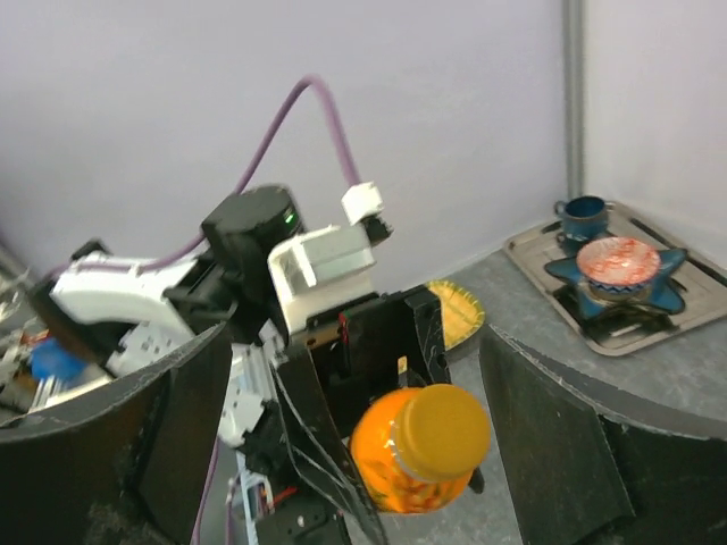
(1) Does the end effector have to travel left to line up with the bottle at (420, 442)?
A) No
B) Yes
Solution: A
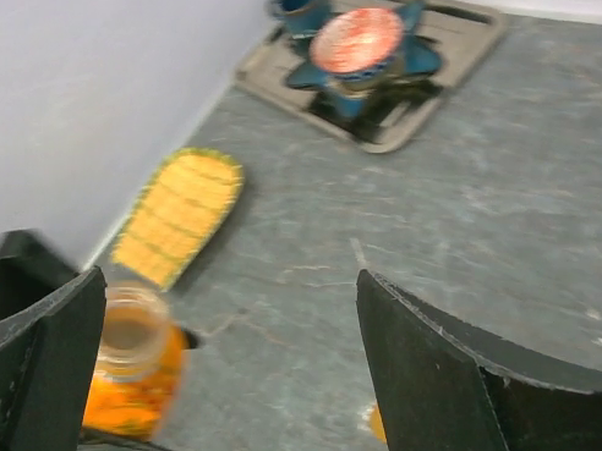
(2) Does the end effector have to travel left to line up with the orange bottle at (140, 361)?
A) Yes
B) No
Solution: A
